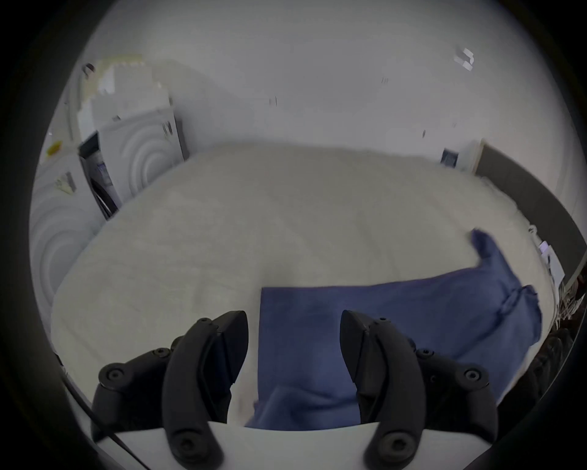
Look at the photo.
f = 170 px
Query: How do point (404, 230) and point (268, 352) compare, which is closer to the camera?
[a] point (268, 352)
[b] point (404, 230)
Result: [a]
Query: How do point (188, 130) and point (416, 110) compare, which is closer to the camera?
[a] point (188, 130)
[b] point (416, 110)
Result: [b]
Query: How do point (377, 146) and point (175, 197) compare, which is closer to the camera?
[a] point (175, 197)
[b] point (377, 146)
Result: [a]
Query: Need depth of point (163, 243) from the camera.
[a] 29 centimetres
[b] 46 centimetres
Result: [a]
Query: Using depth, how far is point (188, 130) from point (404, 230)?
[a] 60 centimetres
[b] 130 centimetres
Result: [b]
